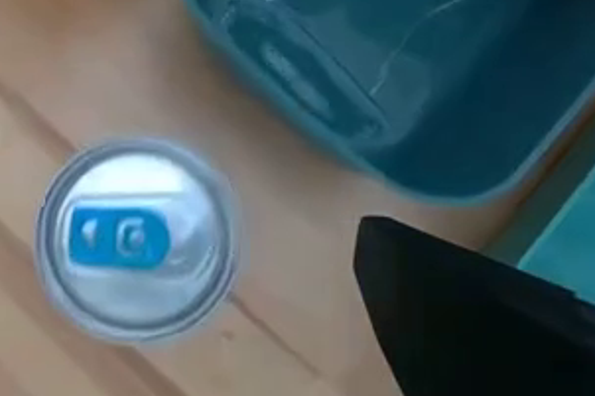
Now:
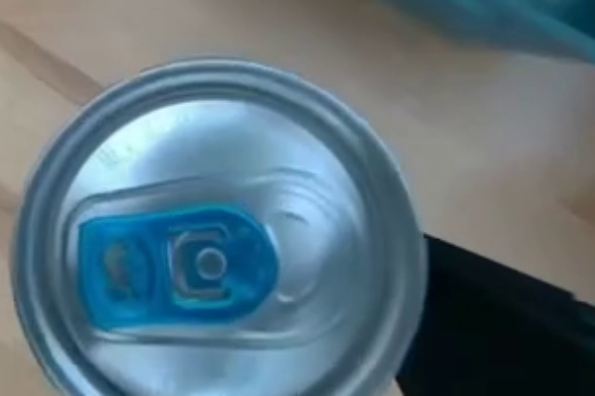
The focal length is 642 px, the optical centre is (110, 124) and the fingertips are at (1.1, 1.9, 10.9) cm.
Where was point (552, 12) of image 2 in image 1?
[363, 152]
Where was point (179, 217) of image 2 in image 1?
[124, 212]
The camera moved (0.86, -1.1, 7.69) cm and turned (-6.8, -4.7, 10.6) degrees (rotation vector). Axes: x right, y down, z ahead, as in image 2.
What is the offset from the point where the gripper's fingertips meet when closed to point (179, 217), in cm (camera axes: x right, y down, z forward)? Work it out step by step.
In image 1: (124, 212)
Lens distortion: small
Without the rotation = (124, 212) rotated by (6.8, 4.7, -10.6) degrees = (185, 127)
Disparity in y = 127 - 217 = -90 px
Pixels from centre = 127 - 124 = 3 px
Depth = (focal length × move down - pixels from centre × move ahead) / disparity = (642 × (-1.1) - 3 × 7.69) / (-90) = (-706.2 - 23.07) / (-90) = -729.27 / (-90) = 8.1 cm
Right of the camera = (x - centre x) × depth / focal length = (179 - 110) × 8.1 / 642 = 0.9 cm
Down from the camera = (y - centre y) × depth / focal length = (217 - 124) × 8.1 / 642 = 1.2 cm
Offset = (right, down, depth) - fingertips = (0.9, 1.2, 8.1) - (1.1, 1.9, 10.9) = (-0.2, -0.7, -2.8) cm
Would the fingertips close on that exact spot? maybe
